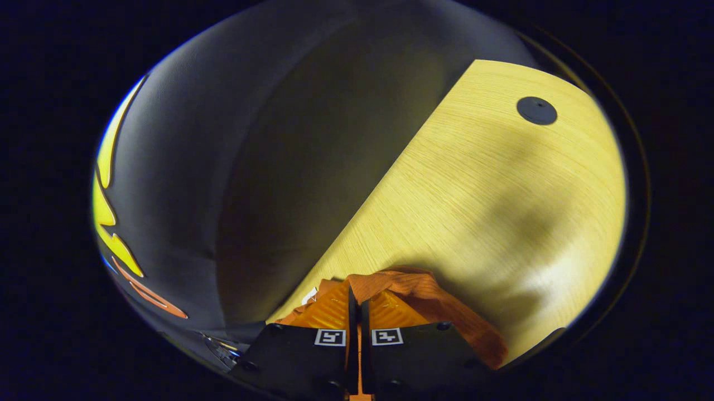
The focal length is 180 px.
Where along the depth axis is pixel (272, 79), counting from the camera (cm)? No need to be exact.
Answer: approximately 10 cm
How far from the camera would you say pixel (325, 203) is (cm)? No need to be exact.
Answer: approximately 23 cm
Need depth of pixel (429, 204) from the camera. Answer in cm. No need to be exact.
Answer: approximately 20 cm
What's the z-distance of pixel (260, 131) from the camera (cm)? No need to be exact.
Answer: approximately 13 cm
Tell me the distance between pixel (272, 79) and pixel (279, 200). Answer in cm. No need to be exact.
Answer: approximately 15 cm
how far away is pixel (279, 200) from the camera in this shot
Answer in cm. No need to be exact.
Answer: approximately 19 cm
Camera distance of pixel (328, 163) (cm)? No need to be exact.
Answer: approximately 19 cm
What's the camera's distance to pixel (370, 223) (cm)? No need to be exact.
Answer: approximately 26 cm
